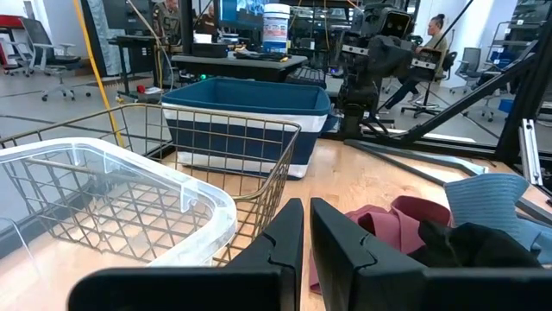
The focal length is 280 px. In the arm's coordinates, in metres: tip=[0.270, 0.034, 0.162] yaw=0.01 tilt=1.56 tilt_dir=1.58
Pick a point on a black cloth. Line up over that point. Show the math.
Black cloth: at (472, 245)
Going straight down, the gripper lands: below the picture
Error right in the picture ≈ 0.163 m
Error up in the picture ≈ 0.102 m
Picture right, in the arm's axes = (cos(yaw), sin(yaw)) = (cos(0.01), sin(0.01)) = (1.000, 0.010)
Picture up, in the arm's axes = (-sin(yaw), cos(yaw)) = (-0.010, 1.000)
Move = error right × picture right + error up × picture up = 0.163 × (1.000, 0.010) + 0.102 × (-0.010, 1.000) = (0.162, 0.104) m
Target = tip + move = (0.270, 0.034) + (0.162, 0.104) = (0.432, 0.138) m
Distance to move = √(0.162² + 0.104²) = 0.193 m
Lined up before moving (within 0.02 m)? 0.193 ≥ 0.02, so no
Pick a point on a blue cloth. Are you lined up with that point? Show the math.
Blue cloth: at (484, 195)
Going straight down, the gripper lands: below the picture
Error right in the picture ≈ 0.216 m
Error up in the picture ≈ 0.171 m
Picture right, in the arm's axes = (cos(yaw), sin(yaw)) = (cos(0.01), sin(0.01)) = (1.000, 0.010)
Picture up, in the arm's axes = (-sin(yaw), cos(yaw)) = (-0.010, 1.000)
Move = error right × picture right + error up × picture up = 0.216 × (1.000, 0.010) + 0.171 × (-0.010, 1.000) = (0.214, 0.173) m
Target = tip + move = (0.270, 0.034) + (0.214, 0.173) = (0.484, 0.207) m
Distance to move = √(0.214² + 0.173²) = 0.275 m
Lined up (within 0.02 m)? 0.275 ≥ 0.02, so no
